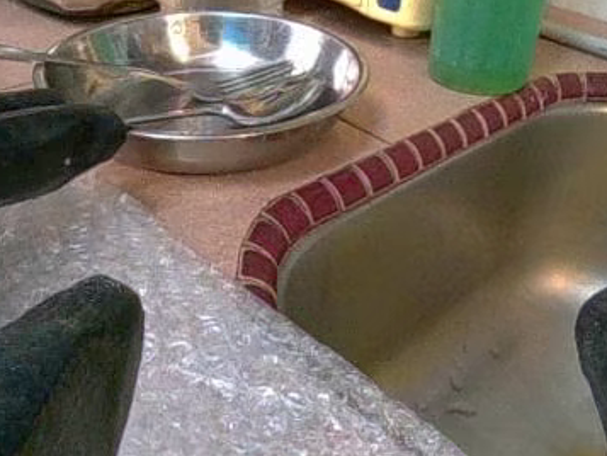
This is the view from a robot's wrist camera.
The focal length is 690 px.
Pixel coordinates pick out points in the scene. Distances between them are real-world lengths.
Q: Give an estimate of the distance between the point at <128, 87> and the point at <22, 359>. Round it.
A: 32 cm
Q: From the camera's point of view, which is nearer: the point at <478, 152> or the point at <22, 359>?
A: The point at <22, 359>
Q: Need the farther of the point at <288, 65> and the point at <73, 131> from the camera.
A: The point at <288, 65>
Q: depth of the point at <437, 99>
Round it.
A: 40 cm
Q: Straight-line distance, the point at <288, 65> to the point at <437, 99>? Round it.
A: 9 cm
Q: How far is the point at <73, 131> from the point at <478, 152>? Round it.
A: 23 cm
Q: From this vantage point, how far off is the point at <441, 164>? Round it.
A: 36 cm
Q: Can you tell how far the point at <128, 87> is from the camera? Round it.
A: 38 cm
